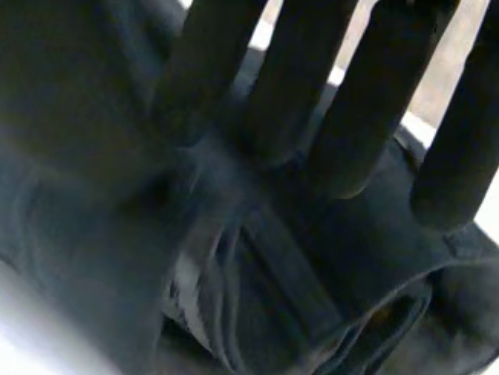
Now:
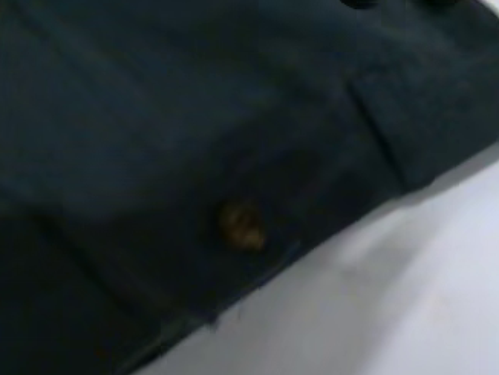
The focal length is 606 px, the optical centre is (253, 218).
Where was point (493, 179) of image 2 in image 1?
out of view
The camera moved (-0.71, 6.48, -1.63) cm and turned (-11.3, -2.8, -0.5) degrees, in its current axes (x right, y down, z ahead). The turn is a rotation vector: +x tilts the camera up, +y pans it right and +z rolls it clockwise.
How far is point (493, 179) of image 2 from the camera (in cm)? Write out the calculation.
In image 1: out of view, so can't triangulate
Depth ~ 29.9 cm
